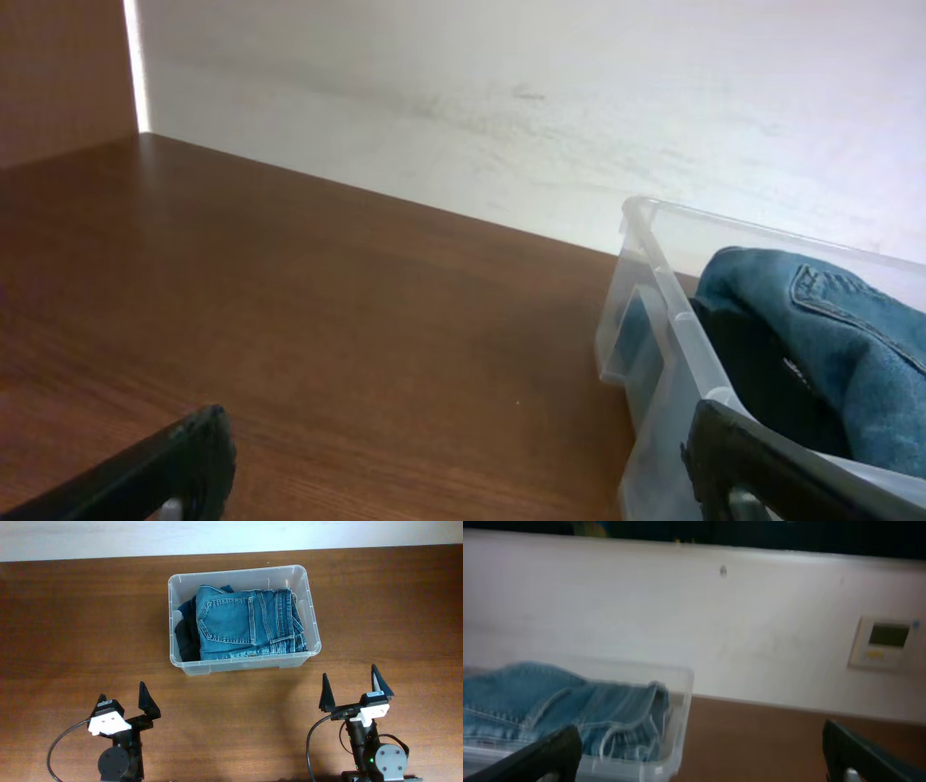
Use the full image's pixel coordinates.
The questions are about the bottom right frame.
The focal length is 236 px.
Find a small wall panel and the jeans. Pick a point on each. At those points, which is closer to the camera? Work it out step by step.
Small wall panel: at (887, 640), depth ≈ 56.2 cm
Jeans: at (549, 701), depth ≈ 28.9 cm
Comparison: 28.9 < 56.2
Closer: jeans
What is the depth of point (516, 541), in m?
0.62
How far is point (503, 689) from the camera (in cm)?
31.7
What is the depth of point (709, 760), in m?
0.42
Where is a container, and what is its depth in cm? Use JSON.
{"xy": [676, 731], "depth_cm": 27.0}
